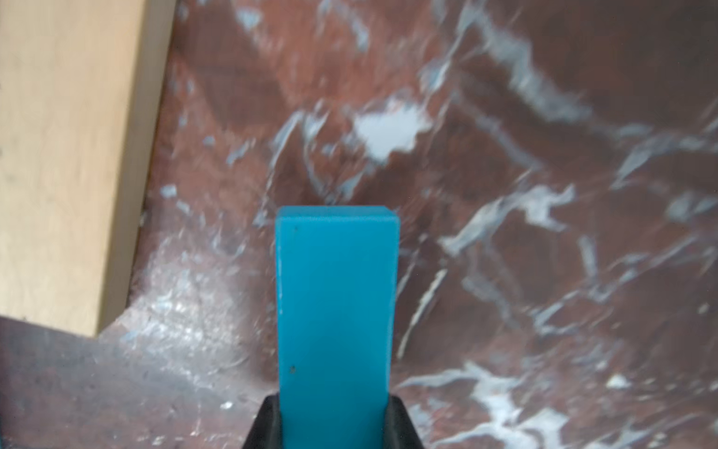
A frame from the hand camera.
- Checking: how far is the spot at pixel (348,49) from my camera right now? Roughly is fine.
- I'd estimate 3in.
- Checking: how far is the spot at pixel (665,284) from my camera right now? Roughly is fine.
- I'd estimate 5in.
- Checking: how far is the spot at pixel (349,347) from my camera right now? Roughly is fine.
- I'd estimate 3in.
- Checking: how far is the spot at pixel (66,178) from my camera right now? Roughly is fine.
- I'd estimate 3in.
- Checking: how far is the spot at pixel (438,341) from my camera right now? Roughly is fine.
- I'd estimate 4in.
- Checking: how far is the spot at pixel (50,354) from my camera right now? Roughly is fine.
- I'd estimate 4in.
